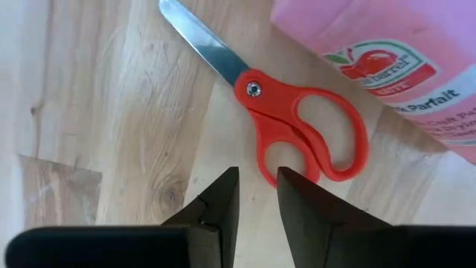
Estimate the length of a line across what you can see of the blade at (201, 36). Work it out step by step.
Physical size ≈ 1.1 cm
Edges: (192, 47), (209, 29)
Size in pixels = √((209 − 192)² + (47 − 29)²) = 25 px
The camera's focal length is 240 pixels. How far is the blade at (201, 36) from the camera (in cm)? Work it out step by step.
Distance from the camera = focal length × physical size ÷ size in pixels = 240 × 1.1 ÷ 25 = 10.6 cm
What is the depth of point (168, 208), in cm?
13.0
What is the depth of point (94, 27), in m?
0.106
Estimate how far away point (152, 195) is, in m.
0.127
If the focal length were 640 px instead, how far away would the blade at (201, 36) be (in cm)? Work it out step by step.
Distance from the camera = focal length × physical size ÷ size in pixels = 640 × 1.1 ÷ 25 = 28.2 cm
